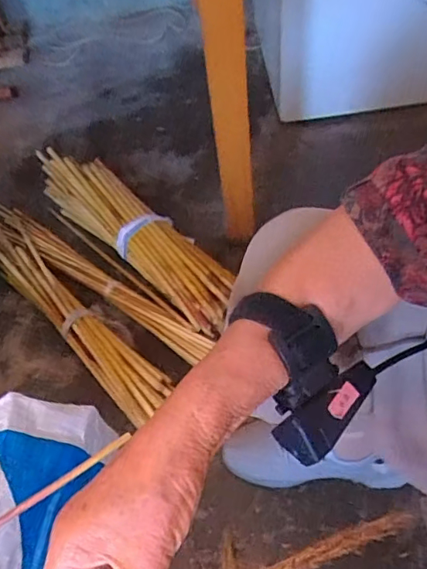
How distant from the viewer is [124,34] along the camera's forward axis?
4.164ft

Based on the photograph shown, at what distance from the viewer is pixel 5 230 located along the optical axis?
3.118 feet

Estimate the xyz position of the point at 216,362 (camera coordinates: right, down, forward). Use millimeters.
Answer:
(1, 43, 284)

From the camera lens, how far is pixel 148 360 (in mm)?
781

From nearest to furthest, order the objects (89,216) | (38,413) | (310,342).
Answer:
(310,342) < (38,413) < (89,216)

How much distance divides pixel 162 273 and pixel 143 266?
0.148 feet

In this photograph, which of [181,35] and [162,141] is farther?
[181,35]

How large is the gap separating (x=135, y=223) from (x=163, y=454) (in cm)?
64.7

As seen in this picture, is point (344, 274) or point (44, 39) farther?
point (44, 39)

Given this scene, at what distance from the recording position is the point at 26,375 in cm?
82.2

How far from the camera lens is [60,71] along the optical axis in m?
1.235

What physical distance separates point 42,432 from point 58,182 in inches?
23.37

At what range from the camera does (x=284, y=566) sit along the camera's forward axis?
0.947 feet

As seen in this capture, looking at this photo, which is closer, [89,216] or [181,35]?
[89,216]

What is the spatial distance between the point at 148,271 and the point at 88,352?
167mm

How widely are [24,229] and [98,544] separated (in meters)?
0.798

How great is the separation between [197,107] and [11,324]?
617mm

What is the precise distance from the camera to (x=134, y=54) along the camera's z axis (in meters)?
1.289

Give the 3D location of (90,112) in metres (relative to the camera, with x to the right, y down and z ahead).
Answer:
(-0.289, -0.403, 1.194)

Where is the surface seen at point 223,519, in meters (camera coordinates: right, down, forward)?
(0.012, 0.304, 0.663)

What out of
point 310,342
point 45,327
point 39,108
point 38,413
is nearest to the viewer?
point 310,342

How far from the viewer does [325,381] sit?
0.309 m

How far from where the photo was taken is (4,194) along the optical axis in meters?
1.147
